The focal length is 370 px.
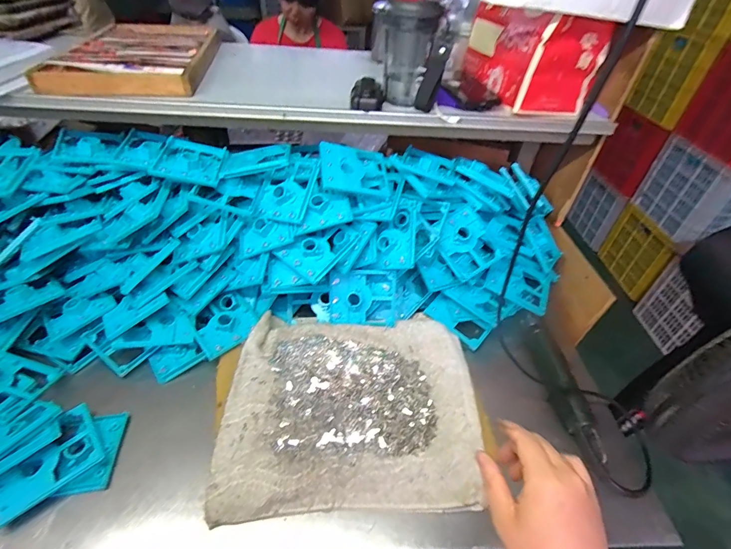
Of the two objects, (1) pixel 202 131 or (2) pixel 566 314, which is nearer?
(2) pixel 566 314

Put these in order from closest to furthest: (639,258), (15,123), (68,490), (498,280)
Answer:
(68,490)
(498,280)
(15,123)
(639,258)

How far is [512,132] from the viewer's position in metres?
0.602

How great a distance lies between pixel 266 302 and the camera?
643mm

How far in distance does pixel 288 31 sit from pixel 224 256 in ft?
4.087

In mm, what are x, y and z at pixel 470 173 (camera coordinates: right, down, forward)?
(188, -180, 658)

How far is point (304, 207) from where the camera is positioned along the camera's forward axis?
1.955 ft

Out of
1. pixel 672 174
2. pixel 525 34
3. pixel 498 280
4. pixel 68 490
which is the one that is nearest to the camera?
pixel 68 490

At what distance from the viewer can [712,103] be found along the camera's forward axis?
145.3 cm

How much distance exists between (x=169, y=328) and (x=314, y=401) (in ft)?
0.894

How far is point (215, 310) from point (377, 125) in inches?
16.28

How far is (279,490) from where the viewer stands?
1.478 ft

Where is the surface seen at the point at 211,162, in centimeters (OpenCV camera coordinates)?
(-26.2, -19.0, 62.9)

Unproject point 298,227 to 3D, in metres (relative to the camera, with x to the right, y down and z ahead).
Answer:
(-0.109, -0.077, 0.603)

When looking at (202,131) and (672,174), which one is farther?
(672,174)

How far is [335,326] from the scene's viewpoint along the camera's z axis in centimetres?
62.9

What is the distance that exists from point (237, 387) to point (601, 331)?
6.489ft

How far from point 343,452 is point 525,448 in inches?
10.25

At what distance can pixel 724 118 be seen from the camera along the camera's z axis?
4.591ft

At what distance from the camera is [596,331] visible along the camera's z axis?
6.368ft

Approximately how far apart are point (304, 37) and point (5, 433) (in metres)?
1.538

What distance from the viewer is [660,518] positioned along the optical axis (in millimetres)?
478

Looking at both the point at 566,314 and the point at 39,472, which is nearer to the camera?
the point at 39,472
